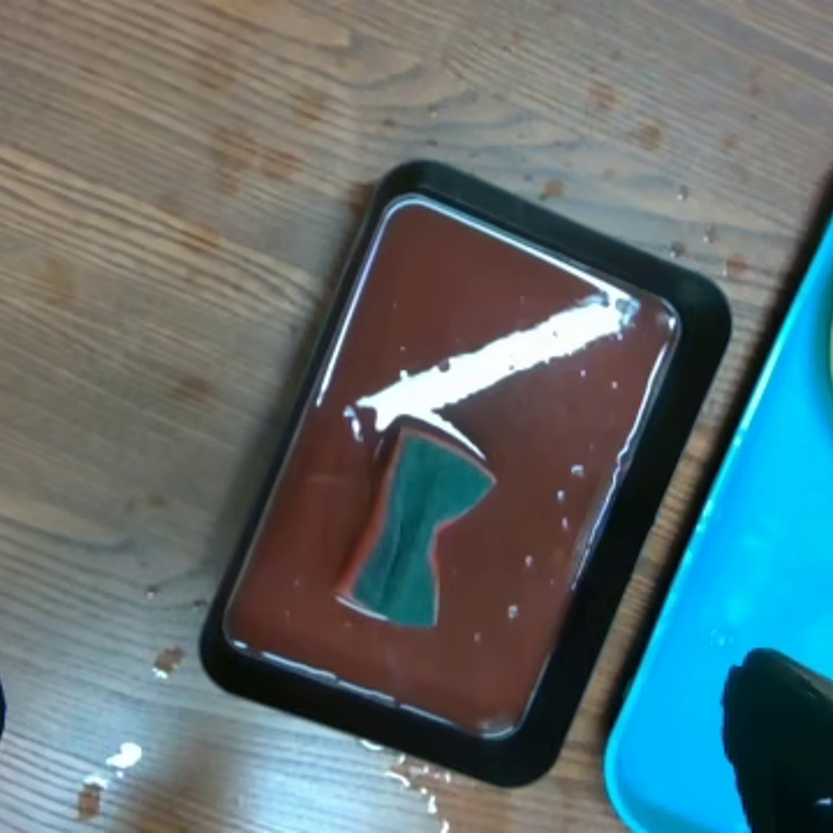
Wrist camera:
Operator: Report the depth value at the sponge located at (438, 482).
Robot: 39.5 centimeters
Operator: Test item: indicate whether the sponge located at (438, 482) is located left or right of the gripper.
Robot: Right
